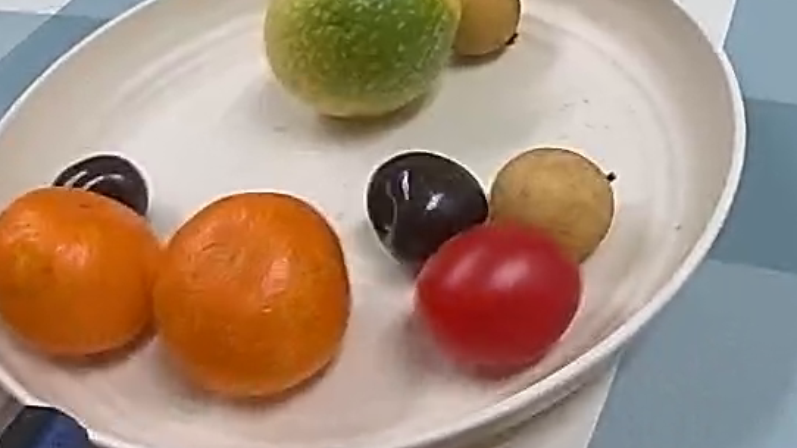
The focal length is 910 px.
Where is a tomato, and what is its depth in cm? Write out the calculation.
Position in the image: (500, 290)
Opposite edges: (444, 349), (552, 241)
Apparent span = √((552 − 444)² + (349 − 241)²) = 153 px
Actual span ≈ 2.9 cm
Distance = focal length × actual span / apparent span = 910 × 2.9 / 153 = 17.2 cm
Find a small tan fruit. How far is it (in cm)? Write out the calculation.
Position in the image: (549, 190)
Opposite edges: (501, 170), (611, 224)
Apparent span = √((611 − 501)² + (224 − 170)²) = 123 px
Actual span ≈ 2.6 cm
Distance = focal length × actual span / apparent span = 910 × 2.6 / 123 = 19.2 cm
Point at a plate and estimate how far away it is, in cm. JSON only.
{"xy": [606, 71], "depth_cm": 25.0}
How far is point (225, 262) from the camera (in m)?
0.17
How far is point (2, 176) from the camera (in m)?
0.23
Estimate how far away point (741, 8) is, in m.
0.28
